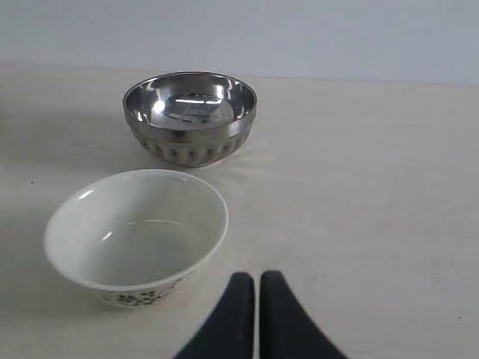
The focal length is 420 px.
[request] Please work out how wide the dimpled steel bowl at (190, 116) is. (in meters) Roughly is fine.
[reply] 0.13 m
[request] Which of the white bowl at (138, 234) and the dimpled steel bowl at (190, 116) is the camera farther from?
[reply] the dimpled steel bowl
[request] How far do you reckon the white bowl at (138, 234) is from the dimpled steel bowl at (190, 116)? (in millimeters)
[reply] 168 mm
